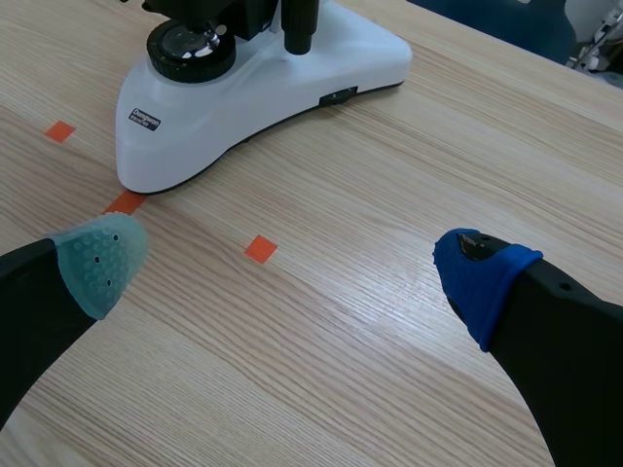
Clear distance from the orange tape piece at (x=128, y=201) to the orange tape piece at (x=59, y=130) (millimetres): 84
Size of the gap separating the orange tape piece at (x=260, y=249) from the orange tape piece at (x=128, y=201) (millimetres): 96
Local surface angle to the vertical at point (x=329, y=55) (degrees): 73
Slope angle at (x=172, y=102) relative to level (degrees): 34
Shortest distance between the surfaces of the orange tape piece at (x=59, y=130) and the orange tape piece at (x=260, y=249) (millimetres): 197
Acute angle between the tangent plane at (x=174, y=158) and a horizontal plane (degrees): 78
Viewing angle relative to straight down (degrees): 27
